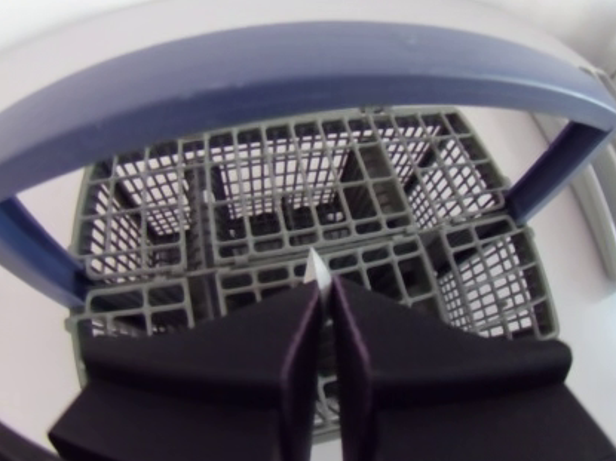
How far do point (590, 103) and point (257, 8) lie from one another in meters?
0.47

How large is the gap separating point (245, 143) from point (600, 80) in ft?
2.02

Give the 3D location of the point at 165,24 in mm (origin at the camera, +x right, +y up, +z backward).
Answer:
(-204, 280, -373)

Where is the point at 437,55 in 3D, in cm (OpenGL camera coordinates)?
(2.2, 3.0, -4.9)

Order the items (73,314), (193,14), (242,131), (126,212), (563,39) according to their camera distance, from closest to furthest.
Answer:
(73,314) → (126,212) → (242,131) → (193,14) → (563,39)

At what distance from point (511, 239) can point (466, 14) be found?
1.825 feet

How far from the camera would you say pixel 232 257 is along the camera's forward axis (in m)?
0.13

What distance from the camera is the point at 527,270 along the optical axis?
15.2 centimetres

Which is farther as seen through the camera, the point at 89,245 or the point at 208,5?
the point at 208,5

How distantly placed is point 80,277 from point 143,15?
1.493ft

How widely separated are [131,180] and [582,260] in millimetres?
422

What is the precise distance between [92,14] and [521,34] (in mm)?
798

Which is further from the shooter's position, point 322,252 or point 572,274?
point 572,274

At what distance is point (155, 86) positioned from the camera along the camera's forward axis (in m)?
0.04

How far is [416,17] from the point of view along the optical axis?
1.448ft

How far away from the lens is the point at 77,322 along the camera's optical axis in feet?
0.36

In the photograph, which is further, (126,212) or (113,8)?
(113,8)

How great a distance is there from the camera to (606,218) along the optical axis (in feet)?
0.87

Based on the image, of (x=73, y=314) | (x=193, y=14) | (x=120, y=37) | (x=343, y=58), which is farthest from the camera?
(x=193, y=14)

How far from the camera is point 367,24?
50 mm

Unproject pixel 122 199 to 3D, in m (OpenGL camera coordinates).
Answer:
(-0.092, 0.014, -0.148)

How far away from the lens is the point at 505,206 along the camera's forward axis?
15.4cm

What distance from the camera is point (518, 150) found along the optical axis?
340 mm
